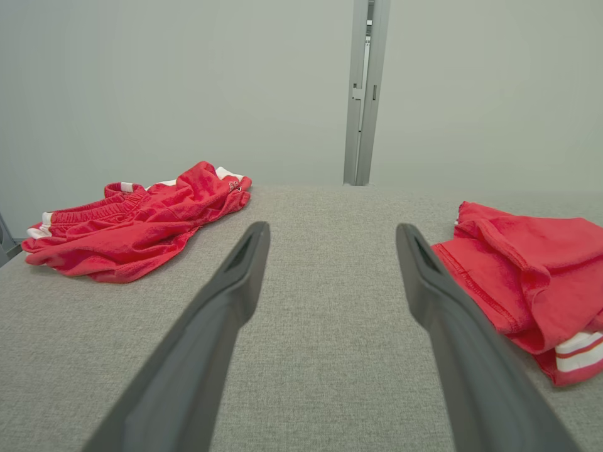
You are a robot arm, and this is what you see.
What's the camera's distance to the spot at column 283, row 430?
202 millimeters
How far apart are the spot at column 161, row 307 and the spot at column 8, row 149 in real space, point to point?
882 millimeters
How far back from the lens is the spot at column 564, row 302?
223 millimeters
Estimate depth: the spot at column 277, row 199.
465 millimeters
Compute the depth of the spot at column 324, row 71 in camera coordinates.
714 millimeters
